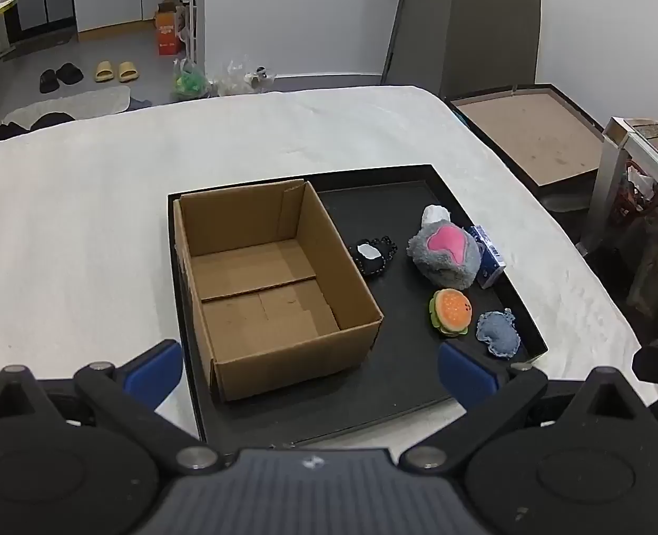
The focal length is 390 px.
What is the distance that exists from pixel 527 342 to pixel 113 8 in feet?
9.21

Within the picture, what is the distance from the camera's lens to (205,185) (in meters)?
0.56

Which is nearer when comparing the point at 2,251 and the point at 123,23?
the point at 2,251

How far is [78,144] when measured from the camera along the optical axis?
23.12 inches

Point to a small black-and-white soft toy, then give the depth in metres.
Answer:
(372, 254), 0.484 metres

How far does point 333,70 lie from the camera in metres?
1.71

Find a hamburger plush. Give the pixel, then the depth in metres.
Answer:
[451, 312], 0.434 metres

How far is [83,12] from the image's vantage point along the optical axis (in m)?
1.78

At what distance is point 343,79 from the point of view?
174.5cm

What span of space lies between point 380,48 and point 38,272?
178.6 cm

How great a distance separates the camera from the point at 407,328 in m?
0.45

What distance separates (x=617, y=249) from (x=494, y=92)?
560 mm

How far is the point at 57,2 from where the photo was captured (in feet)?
6.19

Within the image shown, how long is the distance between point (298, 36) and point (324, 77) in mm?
259

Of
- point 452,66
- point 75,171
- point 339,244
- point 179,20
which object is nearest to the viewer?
point 339,244

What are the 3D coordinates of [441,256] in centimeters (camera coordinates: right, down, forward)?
(13.2, -1.2, 44.6)

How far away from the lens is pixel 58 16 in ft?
6.50

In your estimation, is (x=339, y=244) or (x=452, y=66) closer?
(x=339, y=244)

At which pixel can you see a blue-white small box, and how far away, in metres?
(490, 254), 0.477 metres

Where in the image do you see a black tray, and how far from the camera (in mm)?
(401, 388), 399 mm

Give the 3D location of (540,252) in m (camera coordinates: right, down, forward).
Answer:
(0.334, -0.020, 0.557)
